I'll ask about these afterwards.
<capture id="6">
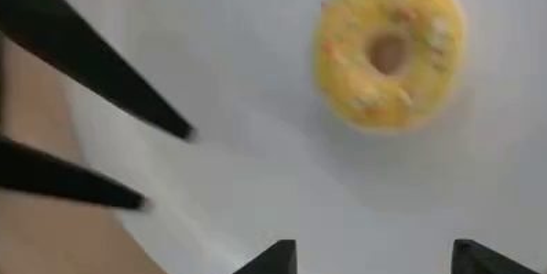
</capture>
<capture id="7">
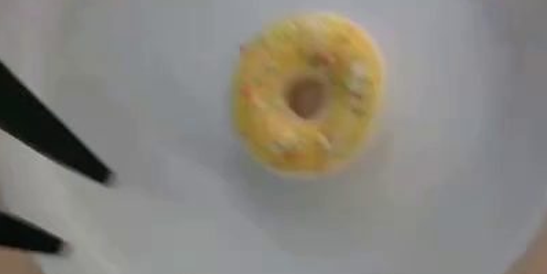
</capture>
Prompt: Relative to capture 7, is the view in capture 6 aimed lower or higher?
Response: lower

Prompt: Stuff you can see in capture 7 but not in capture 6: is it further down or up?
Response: up

